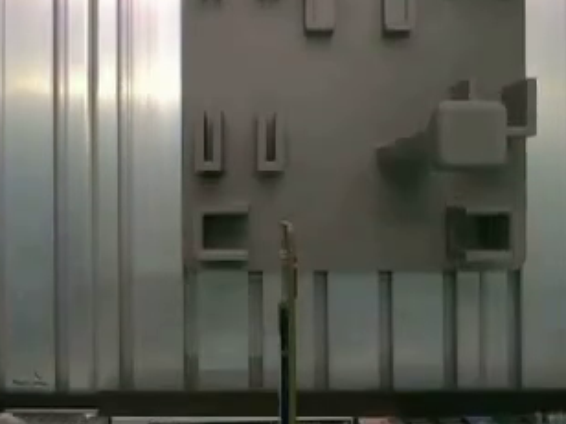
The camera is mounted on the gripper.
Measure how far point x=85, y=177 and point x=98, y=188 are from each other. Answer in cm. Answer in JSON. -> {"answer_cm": 1}
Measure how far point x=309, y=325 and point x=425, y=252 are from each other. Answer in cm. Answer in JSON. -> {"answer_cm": 8}
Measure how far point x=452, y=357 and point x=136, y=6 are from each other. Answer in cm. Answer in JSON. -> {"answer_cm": 29}
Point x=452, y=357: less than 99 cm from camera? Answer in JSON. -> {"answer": true}
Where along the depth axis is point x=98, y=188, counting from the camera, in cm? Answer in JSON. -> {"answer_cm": 44}
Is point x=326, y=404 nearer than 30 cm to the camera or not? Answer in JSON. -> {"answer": false}
